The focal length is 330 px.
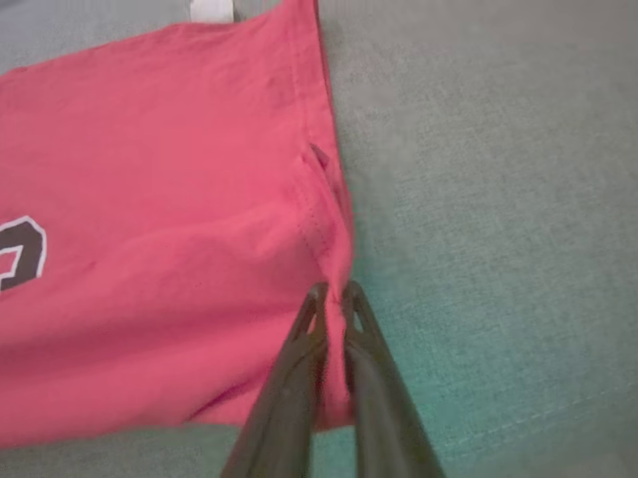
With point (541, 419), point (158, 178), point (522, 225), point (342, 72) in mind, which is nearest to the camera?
point (541, 419)

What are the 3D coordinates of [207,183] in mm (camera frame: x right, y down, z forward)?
(-52, -26, 157)

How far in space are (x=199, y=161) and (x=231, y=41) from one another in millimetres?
87

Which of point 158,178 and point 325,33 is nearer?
point 158,178

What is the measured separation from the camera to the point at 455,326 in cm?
13.0

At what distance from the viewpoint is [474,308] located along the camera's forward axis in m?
0.131

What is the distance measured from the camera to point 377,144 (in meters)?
0.162

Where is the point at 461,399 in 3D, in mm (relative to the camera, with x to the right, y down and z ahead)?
(56, 63, 122)

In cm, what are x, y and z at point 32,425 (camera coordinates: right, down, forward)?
(-11.5, 7.5, 12.5)

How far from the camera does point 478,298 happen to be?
0.434 feet

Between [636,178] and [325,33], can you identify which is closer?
[636,178]

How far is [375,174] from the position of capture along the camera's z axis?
0.156m

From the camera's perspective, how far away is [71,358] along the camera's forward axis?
0.424 feet

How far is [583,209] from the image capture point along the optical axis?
14.0 centimetres

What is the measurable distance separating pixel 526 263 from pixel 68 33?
318mm

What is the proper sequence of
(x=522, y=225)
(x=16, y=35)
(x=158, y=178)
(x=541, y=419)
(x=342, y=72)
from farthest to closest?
(x=16, y=35) → (x=342, y=72) → (x=158, y=178) → (x=522, y=225) → (x=541, y=419)

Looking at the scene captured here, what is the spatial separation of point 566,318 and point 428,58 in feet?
0.480

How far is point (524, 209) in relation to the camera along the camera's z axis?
142mm

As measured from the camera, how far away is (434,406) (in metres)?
0.122

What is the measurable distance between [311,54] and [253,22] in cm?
5.1

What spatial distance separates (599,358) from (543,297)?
0.106ft

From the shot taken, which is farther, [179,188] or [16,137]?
[16,137]

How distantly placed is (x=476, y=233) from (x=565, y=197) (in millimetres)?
45
